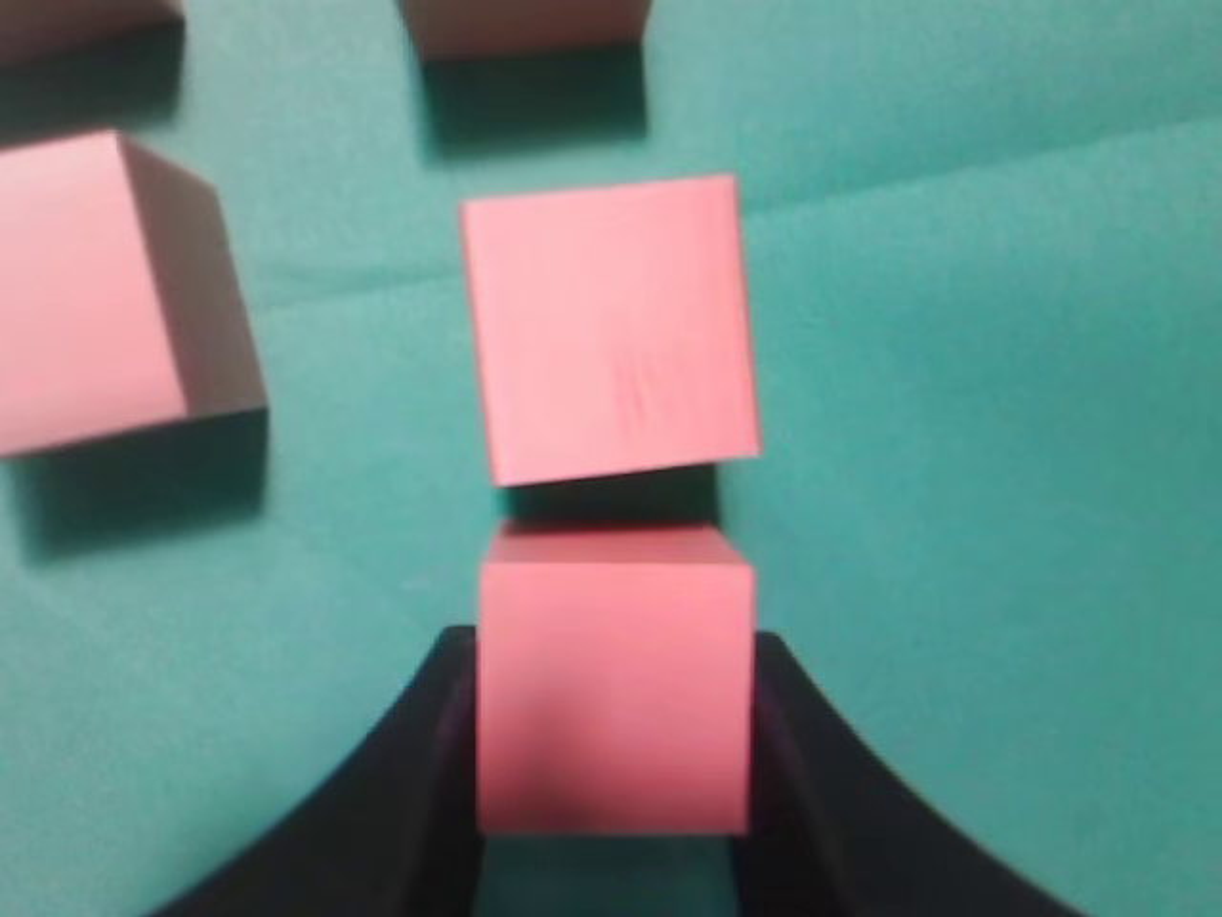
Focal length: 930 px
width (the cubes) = 3 cm.
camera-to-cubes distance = 10 cm.
